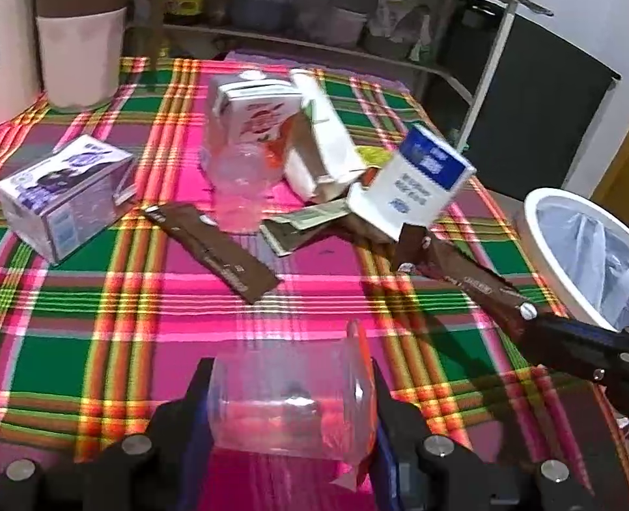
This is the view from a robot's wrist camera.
- Is pixel (295, 41) farther from the camera than pixel (305, 299)?
= yes
- Which is the more faraway one, pixel (107, 271) or pixel (438, 192)?
= pixel (438, 192)
- What depth would a depth sensor at the camera report for pixel (121, 47)? I need it in cm. Leave out the unit.
= 30.3
- Can you tell me which is farther away, pixel (583, 45) or pixel (145, 435)?
= pixel (583, 45)
